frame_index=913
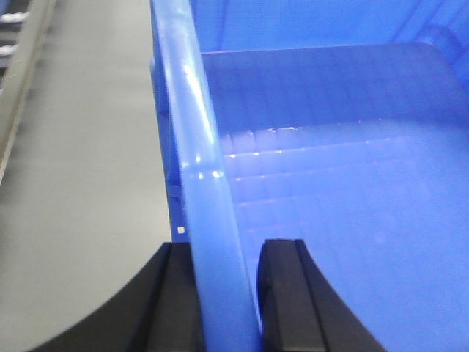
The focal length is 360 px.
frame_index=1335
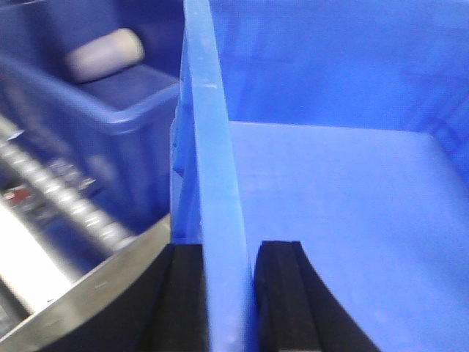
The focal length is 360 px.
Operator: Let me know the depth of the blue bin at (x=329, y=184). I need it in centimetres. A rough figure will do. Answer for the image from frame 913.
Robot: About 30 cm from the camera.
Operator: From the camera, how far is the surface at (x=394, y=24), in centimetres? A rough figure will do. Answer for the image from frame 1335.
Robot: It's about 32 cm away.
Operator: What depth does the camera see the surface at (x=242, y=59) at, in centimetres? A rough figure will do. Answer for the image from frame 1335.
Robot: That's 29 cm.
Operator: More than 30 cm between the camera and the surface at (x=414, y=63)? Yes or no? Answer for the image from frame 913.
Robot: yes
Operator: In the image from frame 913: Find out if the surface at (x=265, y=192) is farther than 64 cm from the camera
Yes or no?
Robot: no
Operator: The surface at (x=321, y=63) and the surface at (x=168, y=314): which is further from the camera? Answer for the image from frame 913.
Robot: Looks like the surface at (x=321, y=63).
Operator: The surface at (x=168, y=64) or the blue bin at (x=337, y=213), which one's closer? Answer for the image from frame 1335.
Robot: Closer: the blue bin at (x=337, y=213)
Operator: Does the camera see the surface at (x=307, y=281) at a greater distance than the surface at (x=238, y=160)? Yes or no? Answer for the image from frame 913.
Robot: no
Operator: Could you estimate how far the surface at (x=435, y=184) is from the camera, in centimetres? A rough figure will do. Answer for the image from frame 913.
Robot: It's 32 cm away.
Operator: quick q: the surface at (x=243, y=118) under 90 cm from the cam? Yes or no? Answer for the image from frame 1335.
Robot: yes
